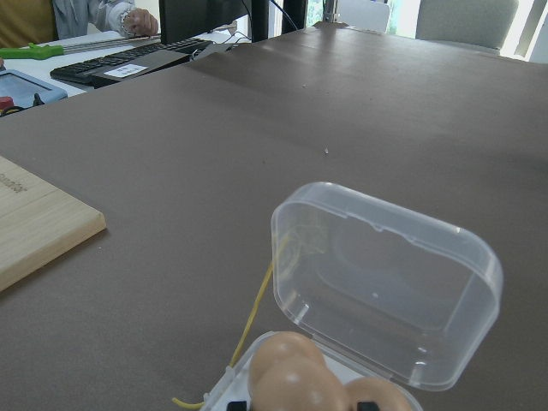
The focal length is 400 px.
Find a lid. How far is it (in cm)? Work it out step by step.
Pixel: (385, 282)
Opposite edges: (272, 258), (488, 333)
Apparent span = √((488 - 272)² + (333 - 258)²) = 229 px
True span ≈ 10.4 cm
Distance from the camera = focal length × true span / apparent span = 400 × 10.4 / 229 = 18.2 cm
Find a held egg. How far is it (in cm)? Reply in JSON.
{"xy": [292, 381], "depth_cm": 15.5}
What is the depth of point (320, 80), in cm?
72.8
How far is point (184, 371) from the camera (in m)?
0.253
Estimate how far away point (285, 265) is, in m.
0.214
